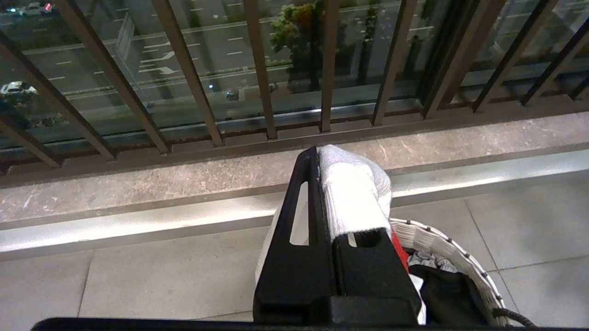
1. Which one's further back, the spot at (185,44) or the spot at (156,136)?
the spot at (156,136)
